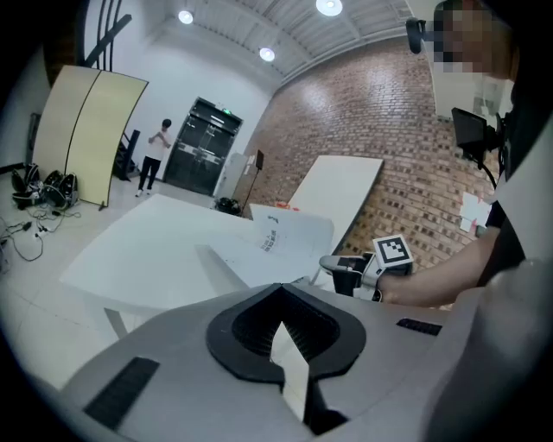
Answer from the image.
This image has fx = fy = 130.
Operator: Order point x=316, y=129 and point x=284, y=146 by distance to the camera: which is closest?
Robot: point x=316, y=129
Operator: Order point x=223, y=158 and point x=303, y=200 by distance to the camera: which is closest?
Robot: point x=303, y=200
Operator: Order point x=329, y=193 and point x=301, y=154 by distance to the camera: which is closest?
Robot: point x=329, y=193
